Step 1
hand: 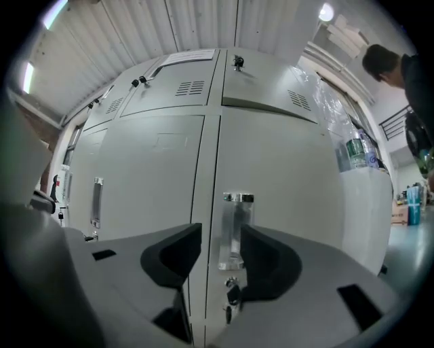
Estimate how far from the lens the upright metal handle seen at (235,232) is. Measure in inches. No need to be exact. ~5 in
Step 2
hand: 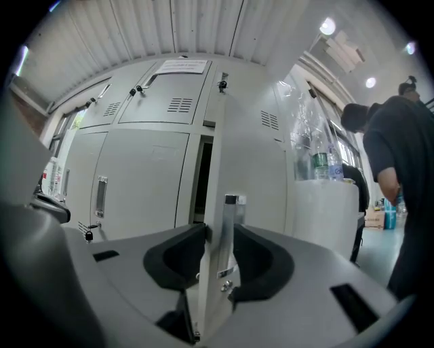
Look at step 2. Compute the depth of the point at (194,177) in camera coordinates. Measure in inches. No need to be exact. ~9 in
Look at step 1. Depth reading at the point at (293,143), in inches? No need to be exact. ~7 in
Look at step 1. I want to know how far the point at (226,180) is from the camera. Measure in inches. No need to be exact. ~6 in
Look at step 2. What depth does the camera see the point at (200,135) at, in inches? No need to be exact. ~10 in
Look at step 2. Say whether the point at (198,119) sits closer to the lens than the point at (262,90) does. yes
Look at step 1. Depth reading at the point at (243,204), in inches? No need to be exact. ~6 in
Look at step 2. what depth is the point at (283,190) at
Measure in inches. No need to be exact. ~10 in
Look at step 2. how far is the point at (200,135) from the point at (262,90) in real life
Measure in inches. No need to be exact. ~13 in
